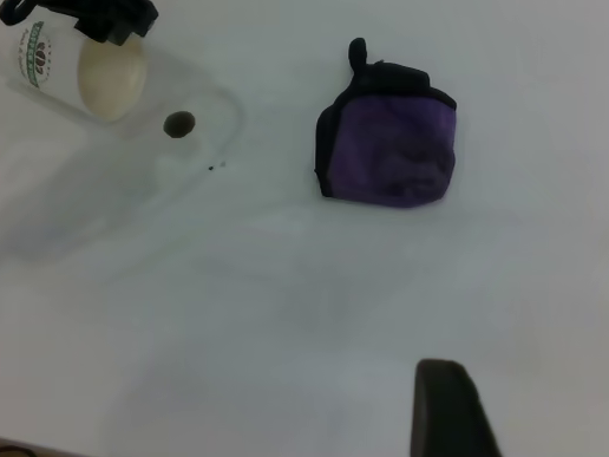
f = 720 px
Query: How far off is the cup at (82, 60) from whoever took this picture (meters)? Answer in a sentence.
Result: The cup at (82, 60) is at a depth of 0.59 m.
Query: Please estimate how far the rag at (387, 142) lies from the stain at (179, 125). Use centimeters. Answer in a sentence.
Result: The estimated distance from the stain at (179, 125) to the rag at (387, 142) is 18 cm.
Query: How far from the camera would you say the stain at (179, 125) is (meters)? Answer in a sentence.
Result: The range from the camera to the stain at (179, 125) is 0.63 m.
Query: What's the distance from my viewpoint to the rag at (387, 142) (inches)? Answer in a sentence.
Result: The range from the camera to the rag at (387, 142) is 23 in.
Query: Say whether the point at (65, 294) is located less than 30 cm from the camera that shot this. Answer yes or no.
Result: No.
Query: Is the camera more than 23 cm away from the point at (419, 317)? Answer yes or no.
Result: Yes.
